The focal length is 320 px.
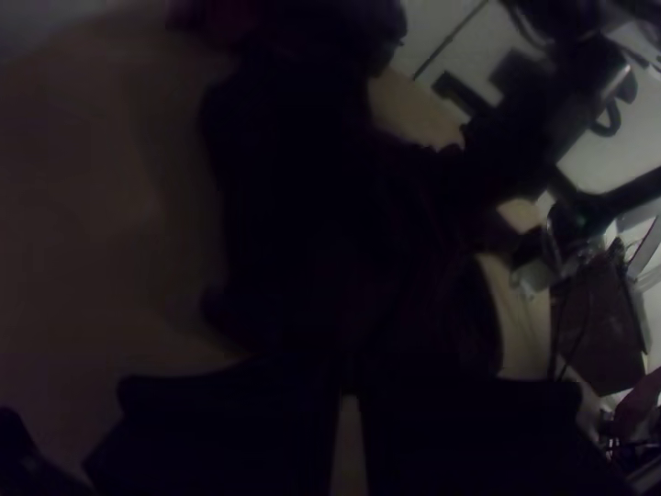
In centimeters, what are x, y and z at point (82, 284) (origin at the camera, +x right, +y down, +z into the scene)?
(-15.2, 2.1, 14.9)

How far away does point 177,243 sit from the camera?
0.628 feet

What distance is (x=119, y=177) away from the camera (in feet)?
0.62

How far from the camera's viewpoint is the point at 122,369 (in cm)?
14.2

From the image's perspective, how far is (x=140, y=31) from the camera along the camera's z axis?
254mm

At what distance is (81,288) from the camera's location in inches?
5.80

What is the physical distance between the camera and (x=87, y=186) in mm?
173

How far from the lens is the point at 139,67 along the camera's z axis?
23.5 centimetres

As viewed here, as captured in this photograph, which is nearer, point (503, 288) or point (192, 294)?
point (192, 294)

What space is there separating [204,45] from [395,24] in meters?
0.28

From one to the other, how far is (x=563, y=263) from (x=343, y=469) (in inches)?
13.56

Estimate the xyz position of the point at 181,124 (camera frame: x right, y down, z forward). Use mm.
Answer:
(-127, -104, 232)

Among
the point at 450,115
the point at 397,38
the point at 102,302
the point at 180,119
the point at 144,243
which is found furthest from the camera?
the point at 450,115

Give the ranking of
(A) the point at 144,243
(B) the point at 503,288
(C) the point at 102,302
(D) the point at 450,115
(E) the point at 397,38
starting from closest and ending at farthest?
(C) the point at 102,302 < (A) the point at 144,243 < (B) the point at 503,288 < (E) the point at 397,38 < (D) the point at 450,115

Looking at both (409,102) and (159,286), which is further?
(409,102)

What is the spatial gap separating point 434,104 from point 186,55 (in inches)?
16.04

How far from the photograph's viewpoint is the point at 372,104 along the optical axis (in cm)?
38.3

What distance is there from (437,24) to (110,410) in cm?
134.7

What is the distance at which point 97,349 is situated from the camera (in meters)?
0.14

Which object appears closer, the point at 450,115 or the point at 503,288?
the point at 503,288

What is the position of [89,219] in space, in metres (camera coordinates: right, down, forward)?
(-0.161, -0.019, 0.166)

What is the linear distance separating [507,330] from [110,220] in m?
0.39

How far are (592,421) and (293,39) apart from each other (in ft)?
2.43
